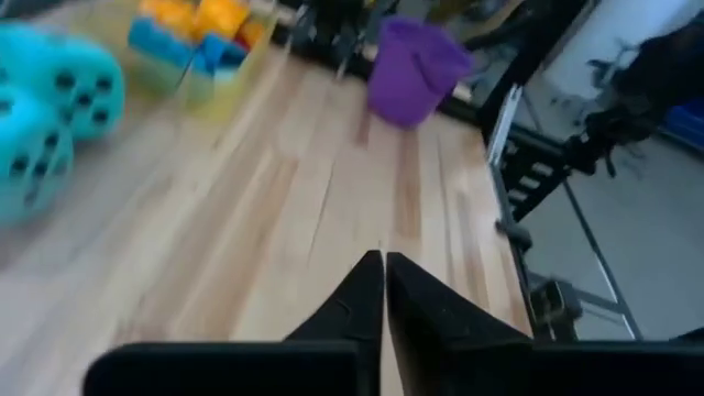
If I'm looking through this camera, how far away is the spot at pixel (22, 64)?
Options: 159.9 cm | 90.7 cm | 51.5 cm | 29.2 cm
29.2 cm

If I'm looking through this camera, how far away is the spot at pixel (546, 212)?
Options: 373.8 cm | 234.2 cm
234.2 cm

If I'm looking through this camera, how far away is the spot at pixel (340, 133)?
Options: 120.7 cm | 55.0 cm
55.0 cm

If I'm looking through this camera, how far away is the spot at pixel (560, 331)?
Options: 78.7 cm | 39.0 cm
39.0 cm

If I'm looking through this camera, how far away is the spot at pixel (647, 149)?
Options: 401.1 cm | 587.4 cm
401.1 cm

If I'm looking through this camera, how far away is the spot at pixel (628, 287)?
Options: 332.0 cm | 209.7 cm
209.7 cm

